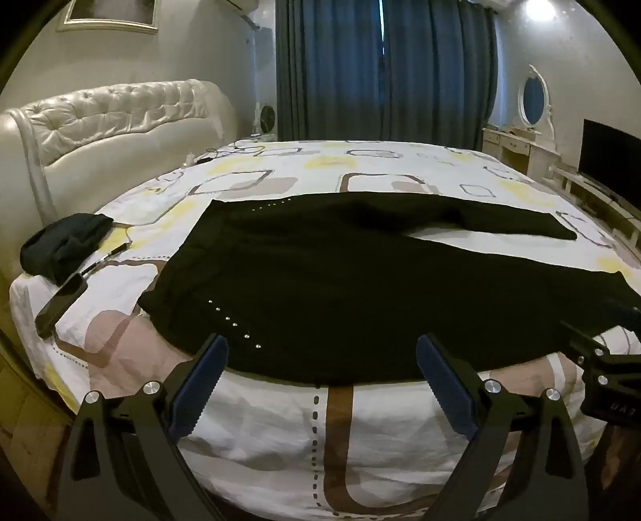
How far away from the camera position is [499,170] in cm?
93.4

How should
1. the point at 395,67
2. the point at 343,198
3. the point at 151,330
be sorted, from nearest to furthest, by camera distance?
the point at 151,330 < the point at 343,198 < the point at 395,67

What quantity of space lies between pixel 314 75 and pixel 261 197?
2.880 meters

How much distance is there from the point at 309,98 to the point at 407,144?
75.43 inches

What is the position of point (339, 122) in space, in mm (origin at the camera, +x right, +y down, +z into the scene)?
(220, -1840, 2704)

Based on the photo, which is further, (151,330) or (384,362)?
(151,330)

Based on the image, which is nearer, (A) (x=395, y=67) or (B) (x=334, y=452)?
(B) (x=334, y=452)

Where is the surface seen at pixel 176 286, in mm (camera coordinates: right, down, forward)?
(-176, 22, 258)

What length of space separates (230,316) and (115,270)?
0.303m

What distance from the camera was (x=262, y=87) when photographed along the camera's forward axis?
2.504m

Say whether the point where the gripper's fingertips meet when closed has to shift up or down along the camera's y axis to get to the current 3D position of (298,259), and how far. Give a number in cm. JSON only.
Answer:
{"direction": "up", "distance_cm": 4.6}

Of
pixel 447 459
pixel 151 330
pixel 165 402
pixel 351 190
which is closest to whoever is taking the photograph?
pixel 165 402

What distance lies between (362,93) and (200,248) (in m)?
3.061

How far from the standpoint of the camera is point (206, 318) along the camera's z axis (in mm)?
218

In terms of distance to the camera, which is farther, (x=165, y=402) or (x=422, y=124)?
(x=422, y=124)

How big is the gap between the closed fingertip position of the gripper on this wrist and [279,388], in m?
0.085

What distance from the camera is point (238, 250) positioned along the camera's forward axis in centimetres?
33.7

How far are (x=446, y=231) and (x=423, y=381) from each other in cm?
29.0

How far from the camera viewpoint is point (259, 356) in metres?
0.189

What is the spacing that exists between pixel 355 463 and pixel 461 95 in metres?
3.595

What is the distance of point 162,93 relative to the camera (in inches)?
34.85

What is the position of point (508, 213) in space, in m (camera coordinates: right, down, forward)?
(0.433, -0.127, 0.437)

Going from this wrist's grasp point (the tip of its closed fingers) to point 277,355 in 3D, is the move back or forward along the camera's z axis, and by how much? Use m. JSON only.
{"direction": "forward", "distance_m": 0.061}

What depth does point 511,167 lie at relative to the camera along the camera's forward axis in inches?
75.12

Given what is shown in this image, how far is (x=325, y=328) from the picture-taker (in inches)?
8.60

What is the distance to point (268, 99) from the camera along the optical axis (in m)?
2.574

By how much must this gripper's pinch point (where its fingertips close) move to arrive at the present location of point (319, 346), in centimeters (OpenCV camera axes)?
(-0.2, 3.2, 7.0)
